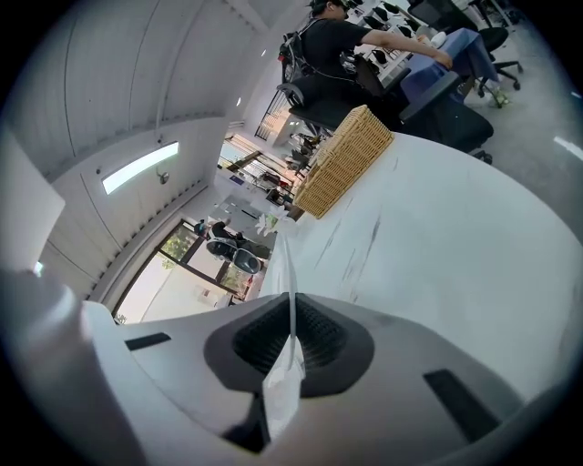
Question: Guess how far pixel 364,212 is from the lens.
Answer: 9.3 inches

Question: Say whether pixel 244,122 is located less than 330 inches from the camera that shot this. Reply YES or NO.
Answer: YES

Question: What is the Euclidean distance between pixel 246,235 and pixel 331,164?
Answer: 113.0 inches

